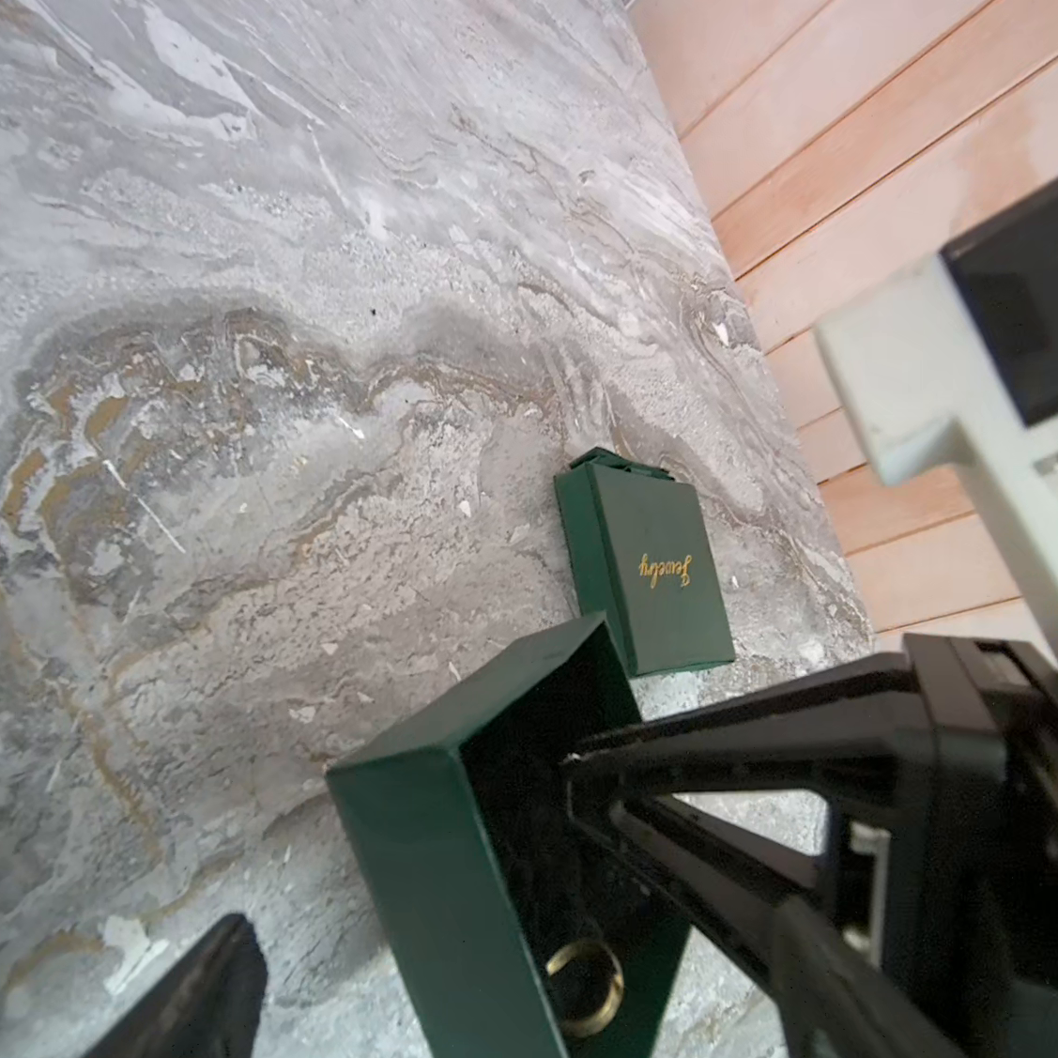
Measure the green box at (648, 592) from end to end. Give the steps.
True span ≈ 9.0 cm
Edge pixels: (619, 456), (665, 670)
Span in the image = √((665 - 619)² + (670 - 456)²) = 219 px
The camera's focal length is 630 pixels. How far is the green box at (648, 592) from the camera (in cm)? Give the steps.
Depth = focal length × true span / span in the image = 630 × 9.0 / 219 = 25.9 cm
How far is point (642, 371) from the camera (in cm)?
35.3
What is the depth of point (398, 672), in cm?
19.5
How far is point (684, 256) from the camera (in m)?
0.439
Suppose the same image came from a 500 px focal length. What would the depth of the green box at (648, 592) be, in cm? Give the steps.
Depth = focal length × true span / span in the image = 500 × 9.0 / 219 = 20.5 cm
